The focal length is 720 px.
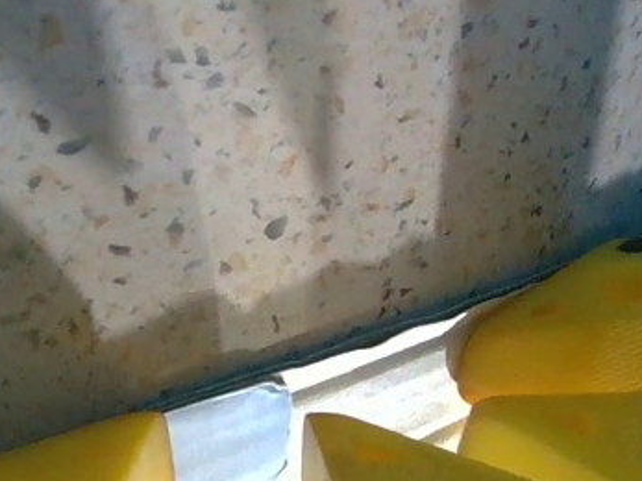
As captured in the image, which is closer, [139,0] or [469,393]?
[139,0]

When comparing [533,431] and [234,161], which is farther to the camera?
[533,431]

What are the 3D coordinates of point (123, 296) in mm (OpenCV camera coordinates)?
(-24, 7, 85)

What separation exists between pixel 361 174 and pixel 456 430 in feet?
0.210

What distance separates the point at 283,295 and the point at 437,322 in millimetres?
36

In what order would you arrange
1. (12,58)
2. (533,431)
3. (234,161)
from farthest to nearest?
(533,431), (234,161), (12,58)

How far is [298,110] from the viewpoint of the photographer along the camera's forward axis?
92 mm

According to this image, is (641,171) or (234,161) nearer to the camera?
(234,161)

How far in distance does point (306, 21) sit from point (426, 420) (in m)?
0.080

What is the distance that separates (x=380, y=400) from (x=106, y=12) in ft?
0.264

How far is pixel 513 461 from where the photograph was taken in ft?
0.366

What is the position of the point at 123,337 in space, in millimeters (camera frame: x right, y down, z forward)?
(-24, 12, 87)

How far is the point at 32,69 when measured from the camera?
6.8 cm

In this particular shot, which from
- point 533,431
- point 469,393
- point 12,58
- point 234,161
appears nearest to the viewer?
point 12,58

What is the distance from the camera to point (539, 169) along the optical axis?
131mm

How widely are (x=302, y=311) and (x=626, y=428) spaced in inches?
1.82

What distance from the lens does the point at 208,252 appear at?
0.297 ft

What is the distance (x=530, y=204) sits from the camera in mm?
133

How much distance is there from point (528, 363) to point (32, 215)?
0.297ft

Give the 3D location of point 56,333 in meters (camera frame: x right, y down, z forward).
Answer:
(-0.030, 0.011, 0.081)

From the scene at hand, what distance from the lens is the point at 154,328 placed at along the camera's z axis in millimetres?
89

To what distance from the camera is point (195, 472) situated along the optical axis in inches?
3.98

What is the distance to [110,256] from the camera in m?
0.081
